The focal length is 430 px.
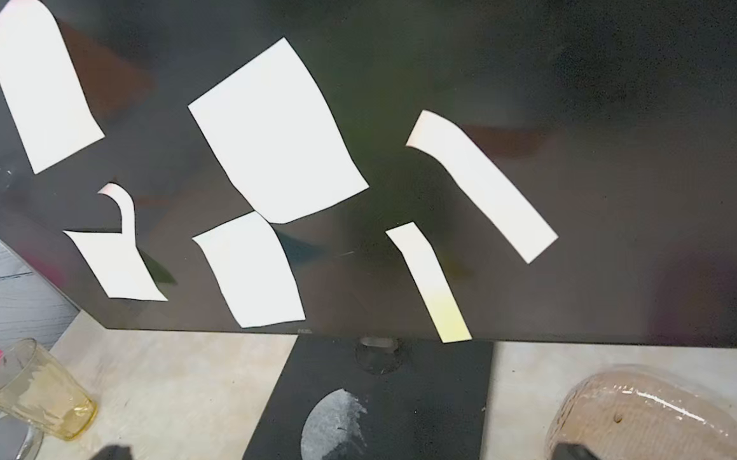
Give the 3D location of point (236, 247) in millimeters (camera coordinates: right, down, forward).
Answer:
(-93, 11, 296)

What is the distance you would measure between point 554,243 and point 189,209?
0.222 m

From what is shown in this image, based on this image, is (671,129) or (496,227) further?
(496,227)

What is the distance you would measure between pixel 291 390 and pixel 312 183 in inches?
13.69

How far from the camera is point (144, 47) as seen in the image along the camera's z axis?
0.197 metres

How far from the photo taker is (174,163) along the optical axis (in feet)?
0.826

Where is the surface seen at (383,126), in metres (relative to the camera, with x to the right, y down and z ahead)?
(0.006, -0.045, 0.196)

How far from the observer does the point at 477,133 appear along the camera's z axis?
7.38 inches

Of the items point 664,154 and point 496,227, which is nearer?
point 664,154

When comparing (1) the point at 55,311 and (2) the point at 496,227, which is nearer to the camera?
(2) the point at 496,227

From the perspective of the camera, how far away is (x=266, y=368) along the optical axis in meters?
0.561

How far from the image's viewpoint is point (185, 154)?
9.61 inches

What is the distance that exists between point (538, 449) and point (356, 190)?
0.306m

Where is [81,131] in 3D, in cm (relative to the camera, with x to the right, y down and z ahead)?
(-18.0, -5.8, 25.4)

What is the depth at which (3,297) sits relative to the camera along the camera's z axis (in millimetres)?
721

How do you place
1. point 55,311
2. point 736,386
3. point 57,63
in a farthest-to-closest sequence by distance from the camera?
point 55,311, point 736,386, point 57,63

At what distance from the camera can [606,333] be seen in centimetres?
25.7

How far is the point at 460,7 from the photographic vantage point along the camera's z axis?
0.152 meters

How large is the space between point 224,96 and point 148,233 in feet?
0.524

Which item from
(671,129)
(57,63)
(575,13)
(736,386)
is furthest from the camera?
(736,386)

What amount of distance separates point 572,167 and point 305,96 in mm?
121

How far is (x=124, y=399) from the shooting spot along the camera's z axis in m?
0.612

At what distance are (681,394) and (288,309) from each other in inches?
13.22
